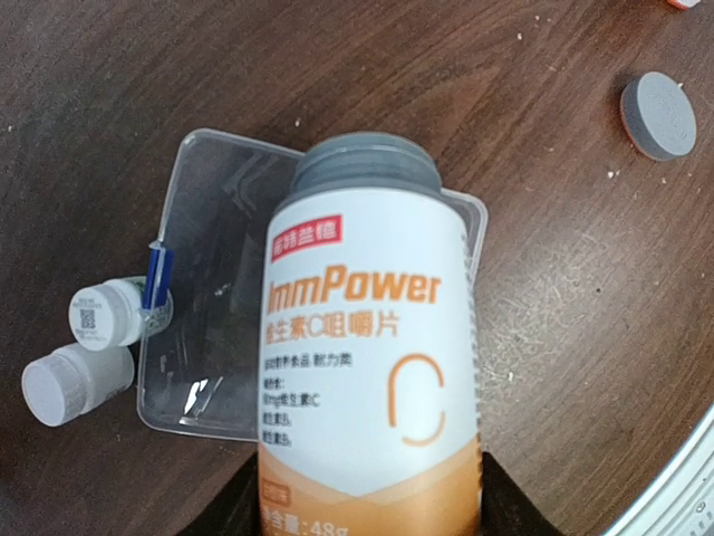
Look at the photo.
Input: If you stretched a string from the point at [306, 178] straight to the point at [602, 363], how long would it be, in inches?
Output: I'd say 7.3 in.
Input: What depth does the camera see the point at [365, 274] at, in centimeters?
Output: The point at [365, 274] sits about 6.9 cm away.
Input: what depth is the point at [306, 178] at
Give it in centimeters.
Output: Looks like 8.6 cm.
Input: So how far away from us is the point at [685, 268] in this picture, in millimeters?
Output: Somewhere near 175 mm.
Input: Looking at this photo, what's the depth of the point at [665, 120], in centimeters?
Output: About 15.2 cm.
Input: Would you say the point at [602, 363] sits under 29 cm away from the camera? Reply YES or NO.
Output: YES.
